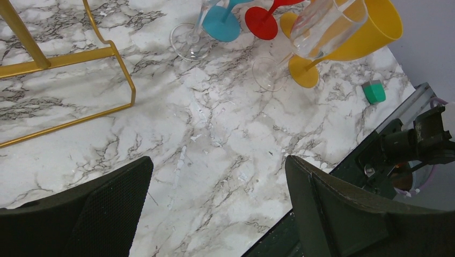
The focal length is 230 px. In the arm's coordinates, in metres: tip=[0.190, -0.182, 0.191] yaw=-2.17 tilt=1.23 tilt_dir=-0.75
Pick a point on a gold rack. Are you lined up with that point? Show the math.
Gold rack: pixel (42, 63)
Spot straight below the gripper: (169, 185)
Offset right in the image ≈ -0.148 m
Offset up in the image ≈ 0.112 m
Image right, in the arm's axes = (cos(yaw), sin(yaw)) = (cos(-2.17), sin(-2.17)) = (-0.564, -0.826)
Image up, in the arm's axes = (-sin(yaw), cos(yaw)) = (0.826, -0.564)
Move = offset right × image right + offset up × image up = -0.148 × (-0.564, -0.826) + 0.112 × (0.826, -0.564) = (0.176, 0.059) m
Goal = tip + move = (0.190, -0.182) + (0.176, 0.059) = (0.366, -0.123) m
Distance to move = √(0.176² + 0.059²) = 0.186 m
Lined up (within 0.02 m)? 0.186 ≥ 0.02, so no
